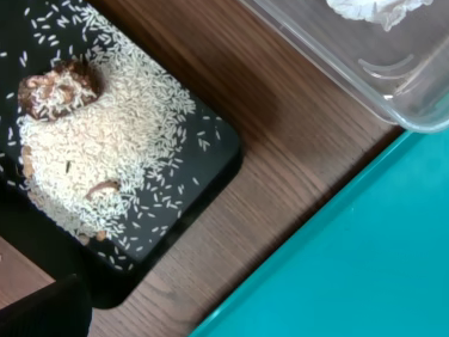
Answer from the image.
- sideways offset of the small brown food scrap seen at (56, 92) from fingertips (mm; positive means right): -162
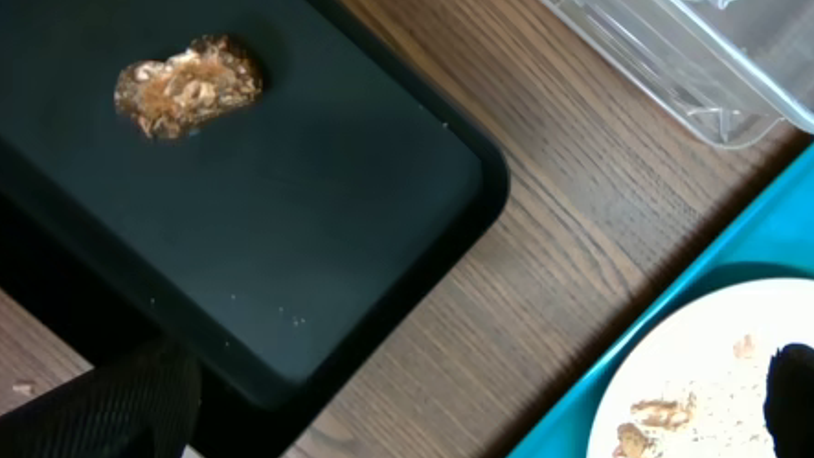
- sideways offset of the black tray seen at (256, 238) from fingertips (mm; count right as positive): -114
